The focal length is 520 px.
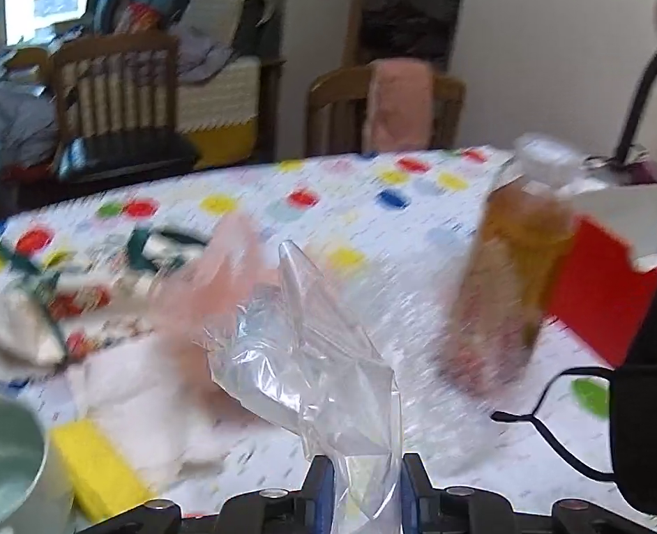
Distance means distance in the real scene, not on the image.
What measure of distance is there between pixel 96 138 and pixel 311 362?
181.2cm

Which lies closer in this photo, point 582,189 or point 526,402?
point 526,402

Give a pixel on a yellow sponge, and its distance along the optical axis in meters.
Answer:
(100, 468), 0.274 meters

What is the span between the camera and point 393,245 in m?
0.555

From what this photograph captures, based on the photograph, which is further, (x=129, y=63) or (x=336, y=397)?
(x=129, y=63)

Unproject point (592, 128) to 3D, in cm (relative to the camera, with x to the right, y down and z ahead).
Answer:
(55.3, -31.4, 99.4)

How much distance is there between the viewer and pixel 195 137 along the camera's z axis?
197.5cm

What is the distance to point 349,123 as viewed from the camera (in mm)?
1238

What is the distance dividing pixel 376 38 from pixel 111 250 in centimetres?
359.5

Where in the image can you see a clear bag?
(315,359)

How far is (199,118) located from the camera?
1.934 meters

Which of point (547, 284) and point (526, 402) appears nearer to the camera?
point (547, 284)

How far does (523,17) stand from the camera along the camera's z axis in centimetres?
106.9

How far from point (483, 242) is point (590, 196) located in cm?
21.6

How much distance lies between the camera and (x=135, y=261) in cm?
41.1

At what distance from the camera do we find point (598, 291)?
1.378 feet

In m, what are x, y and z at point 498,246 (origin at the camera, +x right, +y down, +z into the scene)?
(0.108, -0.015, 0.324)

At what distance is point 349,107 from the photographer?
1224mm

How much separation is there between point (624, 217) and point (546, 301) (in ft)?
0.900

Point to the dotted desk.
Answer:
(245, 206)
